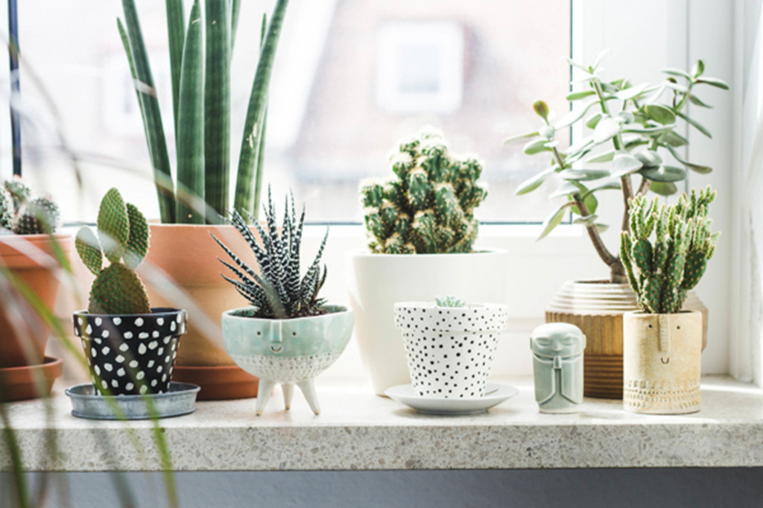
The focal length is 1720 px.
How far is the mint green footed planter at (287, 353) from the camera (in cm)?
185.5
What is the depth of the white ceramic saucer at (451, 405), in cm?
186.3
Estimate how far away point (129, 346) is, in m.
1.86
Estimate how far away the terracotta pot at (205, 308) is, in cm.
197.1
